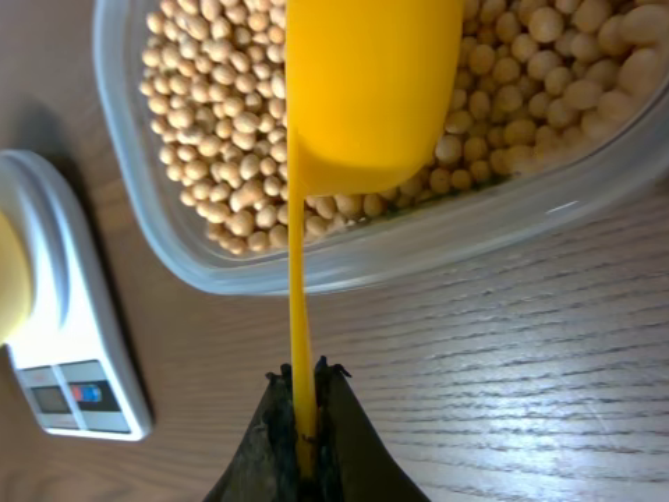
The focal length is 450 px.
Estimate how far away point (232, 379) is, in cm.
25.3
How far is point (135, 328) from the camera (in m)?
0.300
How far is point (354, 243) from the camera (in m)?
0.113
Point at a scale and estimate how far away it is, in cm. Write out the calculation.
Position in the image: (73, 370)
Edge pixels: (2, 152), (96, 437)
Size in the image = sqrt((96 - 2)**2 + (437 - 152)**2) = 300 px
Real size ~ 21.2 cm
Depth = focal length * real size / size in the image = 450 * 21.2 / 300 = 31.8 cm
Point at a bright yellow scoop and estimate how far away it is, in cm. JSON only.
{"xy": [371, 48], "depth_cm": 9.3}
